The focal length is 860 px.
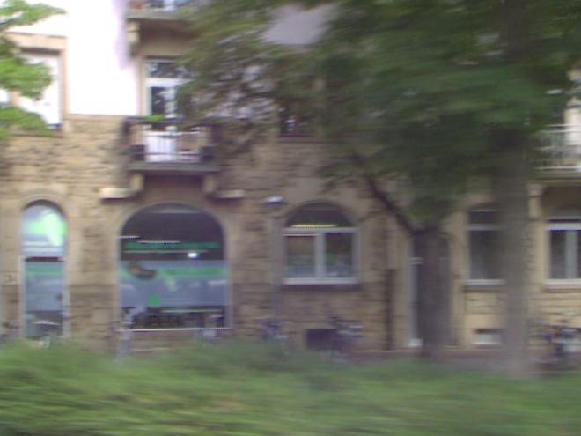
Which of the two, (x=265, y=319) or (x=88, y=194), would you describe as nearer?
(x=265, y=319)

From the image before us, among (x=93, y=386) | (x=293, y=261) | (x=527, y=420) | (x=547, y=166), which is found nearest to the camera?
(x=527, y=420)

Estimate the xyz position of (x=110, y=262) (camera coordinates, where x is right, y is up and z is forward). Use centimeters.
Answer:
(-447, -107, 2141)

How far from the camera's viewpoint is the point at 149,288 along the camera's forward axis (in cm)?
2156

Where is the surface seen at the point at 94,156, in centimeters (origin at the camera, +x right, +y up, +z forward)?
(-484, 145, 2153)

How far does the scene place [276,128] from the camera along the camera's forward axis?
65.1ft

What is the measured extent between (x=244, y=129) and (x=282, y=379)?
1226cm

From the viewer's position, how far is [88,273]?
2122 centimetres

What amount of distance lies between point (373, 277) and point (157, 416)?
617 inches

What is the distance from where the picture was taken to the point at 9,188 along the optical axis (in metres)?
20.8

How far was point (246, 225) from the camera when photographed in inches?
873

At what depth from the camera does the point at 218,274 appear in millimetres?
21945

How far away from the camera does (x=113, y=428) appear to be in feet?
23.3

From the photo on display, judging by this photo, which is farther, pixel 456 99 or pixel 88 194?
pixel 88 194

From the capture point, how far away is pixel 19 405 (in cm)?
768

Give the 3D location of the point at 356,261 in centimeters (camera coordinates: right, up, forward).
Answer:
(173, -109, 2258)

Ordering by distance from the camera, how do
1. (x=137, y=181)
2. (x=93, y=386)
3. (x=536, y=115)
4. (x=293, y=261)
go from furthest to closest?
(x=293, y=261)
(x=137, y=181)
(x=93, y=386)
(x=536, y=115)

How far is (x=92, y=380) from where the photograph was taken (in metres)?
7.78

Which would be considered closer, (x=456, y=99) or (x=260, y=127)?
(x=456, y=99)

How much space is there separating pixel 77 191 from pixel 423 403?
16.2 metres

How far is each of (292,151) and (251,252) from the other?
273 cm

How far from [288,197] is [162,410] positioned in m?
15.4

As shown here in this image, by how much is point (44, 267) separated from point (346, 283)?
25.1 ft
